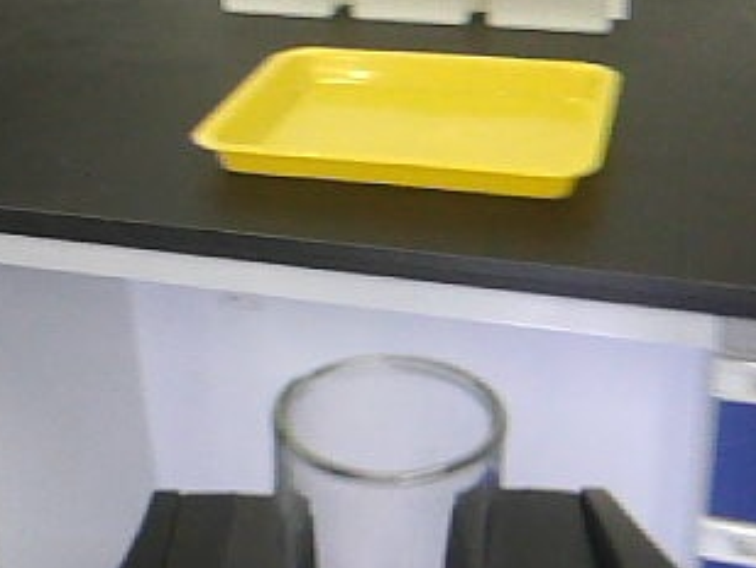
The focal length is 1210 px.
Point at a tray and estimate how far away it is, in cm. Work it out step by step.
Location: (365, 116)
Opposite edges: (215, 109), (608, 132)
Size in the image = √((608 - 215)² + (132 - 109)²) = 394 px
Physical size ≈ 34.1 cm
Distance = focal length × physical size / size in the image = 1210 × 34.1 / 394 = 104.7 cm
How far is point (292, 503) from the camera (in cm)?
11.3
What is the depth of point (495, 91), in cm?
115.1
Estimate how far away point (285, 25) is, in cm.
138.3
